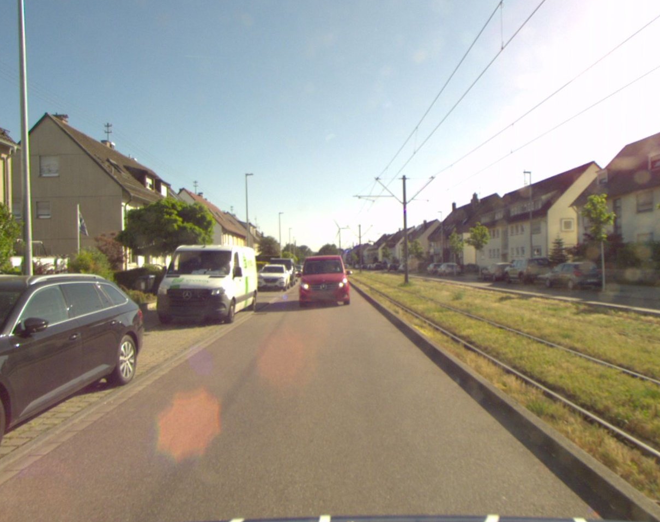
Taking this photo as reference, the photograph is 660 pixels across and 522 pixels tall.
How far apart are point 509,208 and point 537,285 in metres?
34.1

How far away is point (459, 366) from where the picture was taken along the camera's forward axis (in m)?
8.06

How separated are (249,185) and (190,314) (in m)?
27.1

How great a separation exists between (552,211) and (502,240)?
1364 cm

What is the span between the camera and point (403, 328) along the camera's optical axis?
1161cm

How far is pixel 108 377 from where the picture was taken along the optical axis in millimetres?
5946

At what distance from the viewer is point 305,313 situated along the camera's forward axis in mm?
17039

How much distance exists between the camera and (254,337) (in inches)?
451

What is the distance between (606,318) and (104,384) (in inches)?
522

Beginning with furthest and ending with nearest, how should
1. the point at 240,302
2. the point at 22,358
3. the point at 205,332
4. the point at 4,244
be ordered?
the point at 240,302, the point at 205,332, the point at 4,244, the point at 22,358

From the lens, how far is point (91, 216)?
2960 cm

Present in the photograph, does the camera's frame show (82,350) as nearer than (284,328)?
Yes

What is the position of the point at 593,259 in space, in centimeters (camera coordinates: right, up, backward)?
(1697, 7, -3214)

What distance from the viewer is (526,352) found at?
913cm

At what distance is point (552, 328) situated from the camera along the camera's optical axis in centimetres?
1166

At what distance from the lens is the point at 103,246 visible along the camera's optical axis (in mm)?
24269

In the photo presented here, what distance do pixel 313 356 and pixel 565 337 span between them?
226 inches

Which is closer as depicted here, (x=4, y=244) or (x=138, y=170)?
(x=4, y=244)

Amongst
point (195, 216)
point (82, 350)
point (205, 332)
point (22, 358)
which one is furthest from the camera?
point (195, 216)

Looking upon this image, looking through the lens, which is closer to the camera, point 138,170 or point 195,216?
point 195,216

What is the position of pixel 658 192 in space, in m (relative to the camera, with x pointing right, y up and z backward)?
(22.52, 4.66, -34.30)

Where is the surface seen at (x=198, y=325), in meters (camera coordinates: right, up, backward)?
(-3.71, -1.83, -13.89)

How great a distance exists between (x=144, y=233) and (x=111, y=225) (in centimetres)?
912
